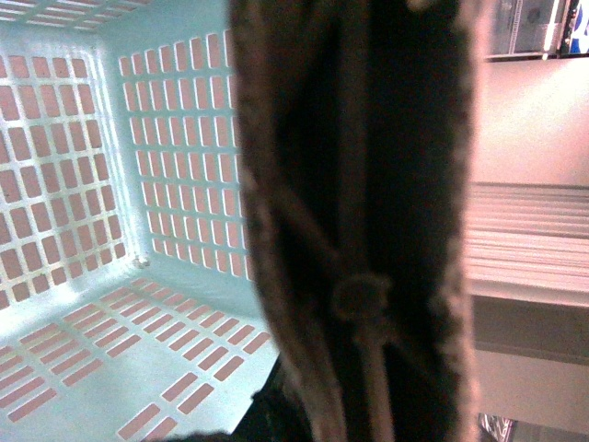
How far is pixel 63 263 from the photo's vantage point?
0.940 feet

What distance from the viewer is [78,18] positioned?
0.799 ft

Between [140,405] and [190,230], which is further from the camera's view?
[190,230]

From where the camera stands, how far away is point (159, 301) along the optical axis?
29.8 cm

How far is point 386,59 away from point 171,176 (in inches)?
10.25

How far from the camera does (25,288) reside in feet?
0.878

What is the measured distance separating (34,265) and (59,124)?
10.6 centimetres

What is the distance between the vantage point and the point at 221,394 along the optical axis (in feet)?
0.723

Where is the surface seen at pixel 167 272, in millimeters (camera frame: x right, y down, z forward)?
(-111, 40, 319)

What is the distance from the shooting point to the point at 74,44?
0.862 ft

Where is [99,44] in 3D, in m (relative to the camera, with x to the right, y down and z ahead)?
(-0.145, -0.135, 0.271)

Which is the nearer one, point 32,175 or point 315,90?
point 315,90

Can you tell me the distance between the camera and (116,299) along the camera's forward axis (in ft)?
0.986

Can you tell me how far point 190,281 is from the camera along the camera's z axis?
0.308 meters

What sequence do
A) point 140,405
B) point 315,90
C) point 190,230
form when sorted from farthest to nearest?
point 190,230 → point 140,405 → point 315,90

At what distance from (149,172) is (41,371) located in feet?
0.525

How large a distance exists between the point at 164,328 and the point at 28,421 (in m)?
0.091

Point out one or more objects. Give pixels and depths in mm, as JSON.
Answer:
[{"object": "basket", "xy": [139, 350], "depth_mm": 252}]
